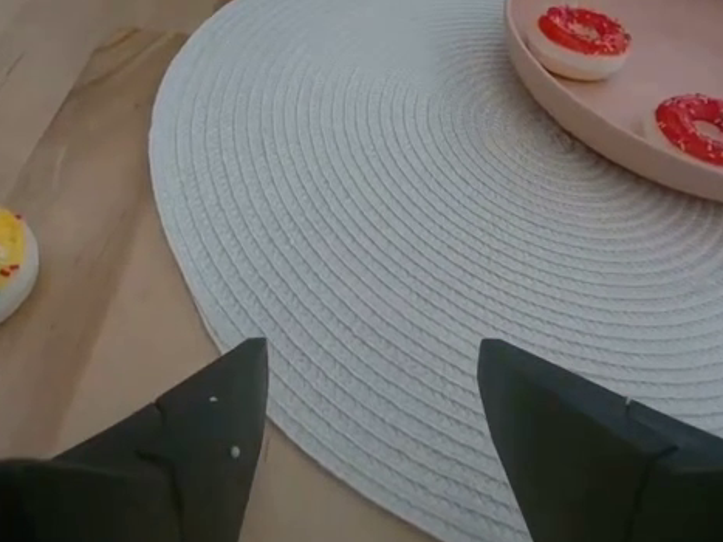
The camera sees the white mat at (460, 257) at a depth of 0.19 m.
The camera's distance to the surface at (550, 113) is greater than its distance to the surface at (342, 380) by 0.08 m.
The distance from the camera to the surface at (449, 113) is 0.24 m.
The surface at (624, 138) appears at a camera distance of 0.20 m.
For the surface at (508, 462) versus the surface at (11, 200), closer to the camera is the surface at (508, 462).
